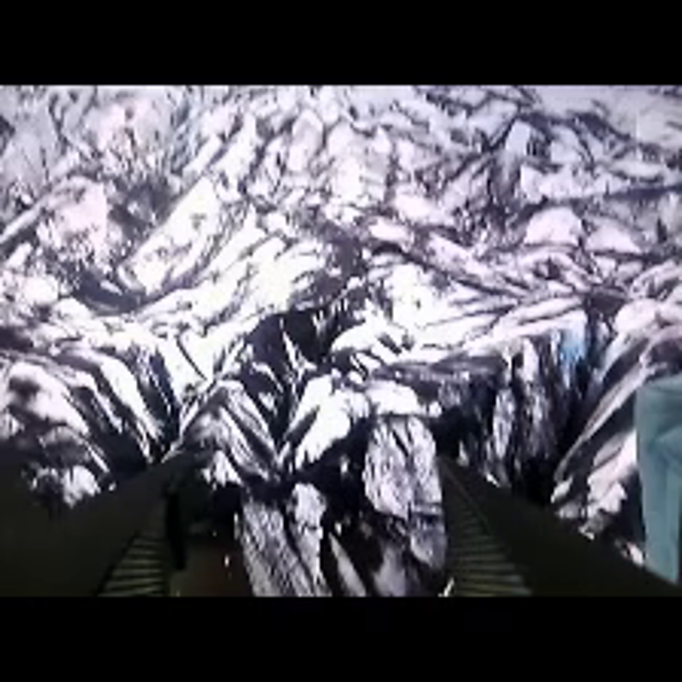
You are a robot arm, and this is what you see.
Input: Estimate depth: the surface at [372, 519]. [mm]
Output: 548 millimetres
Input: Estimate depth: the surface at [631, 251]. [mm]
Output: 582 millimetres
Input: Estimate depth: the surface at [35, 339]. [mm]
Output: 582 millimetres
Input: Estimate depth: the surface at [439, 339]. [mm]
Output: 570 millimetres
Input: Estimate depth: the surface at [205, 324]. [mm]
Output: 582 millimetres
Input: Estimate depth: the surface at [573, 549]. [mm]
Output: 85 millimetres
